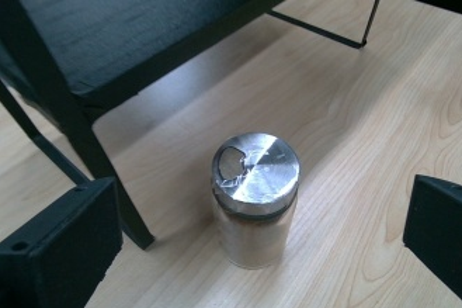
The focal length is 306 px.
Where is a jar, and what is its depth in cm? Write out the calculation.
Location: (254, 204)
Opposite edges: (213, 200), (296, 200)
Span in pixels = 296 - 213 = 83 px
Actual span ≈ 6.8 cm
Distance from the camera = focal length × actual span / span in pixels = 306 × 6.8 / 83 = 25.1 cm
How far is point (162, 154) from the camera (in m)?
0.42
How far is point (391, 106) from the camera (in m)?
0.47
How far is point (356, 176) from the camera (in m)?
0.40
